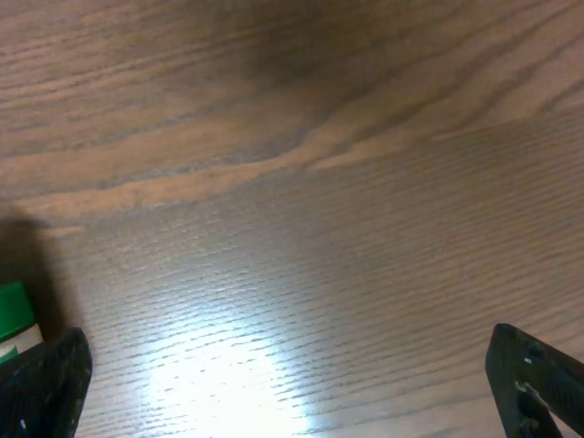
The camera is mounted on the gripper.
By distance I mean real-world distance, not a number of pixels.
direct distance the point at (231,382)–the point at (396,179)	0.161 metres
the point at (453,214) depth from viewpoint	0.242 metres
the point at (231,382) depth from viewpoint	0.245 metres
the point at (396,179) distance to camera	0.238 metres
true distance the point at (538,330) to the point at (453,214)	0.093 metres
